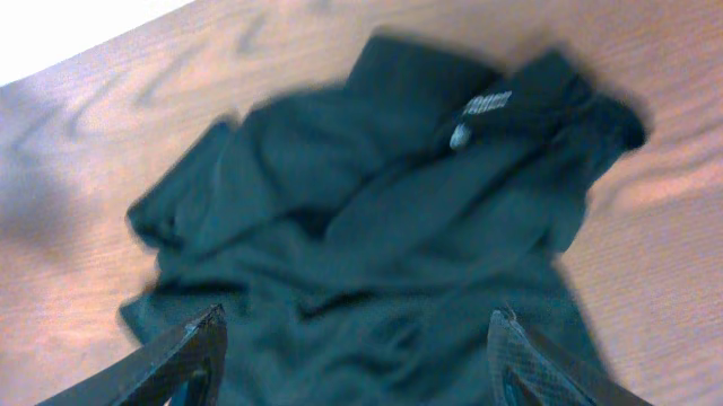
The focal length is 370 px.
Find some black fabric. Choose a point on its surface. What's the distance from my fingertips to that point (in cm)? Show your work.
Where the fingertips would meet: pixel (357, 335), depth: about 9.5 cm
Black fabric: pixel (359, 235), depth: about 31.3 cm
Forward = object depth - fingertip depth = 31.3 - 9.5 = 21.8 cm
Right of the fingertips: about 0.2 cm
Down from the fingertips: about -0.6 cm
Total distance = sqrt(forward^2 + right^2 + down^2) = sqrt(21.8^2 + 0.2^2 + (-0.6)^2) = 21.8 cm
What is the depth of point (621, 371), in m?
0.261
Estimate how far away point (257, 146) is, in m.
0.332
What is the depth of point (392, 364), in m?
0.302
